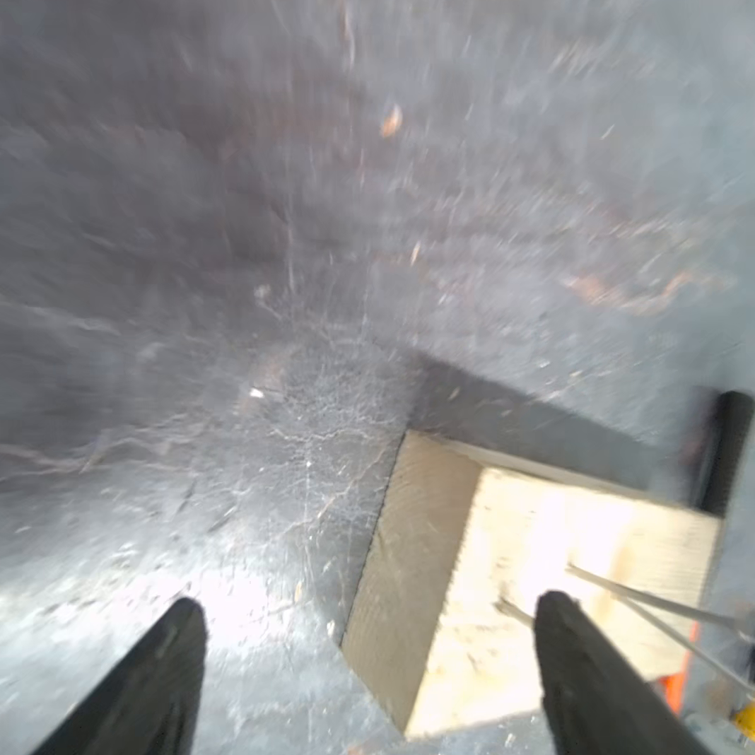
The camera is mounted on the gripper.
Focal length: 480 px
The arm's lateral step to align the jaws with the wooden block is 3.6 centimeters to the right.
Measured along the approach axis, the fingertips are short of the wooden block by 4.6 centimeters.
